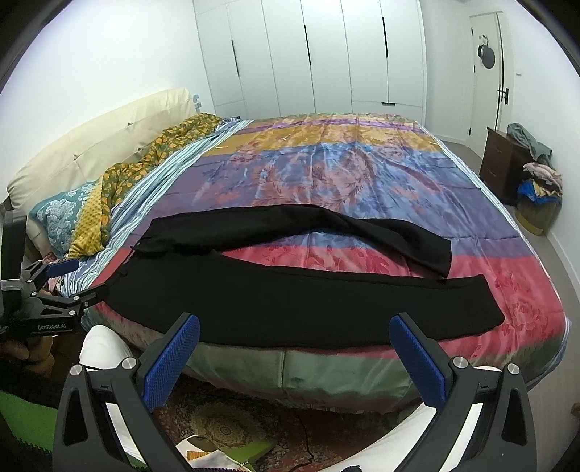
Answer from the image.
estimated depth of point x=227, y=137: 129 centimetres
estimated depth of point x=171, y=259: 51 centimetres
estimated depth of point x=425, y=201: 56 centimetres
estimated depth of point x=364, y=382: 28 centimetres
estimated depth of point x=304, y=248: 50 centimetres
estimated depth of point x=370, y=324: 32 centimetres
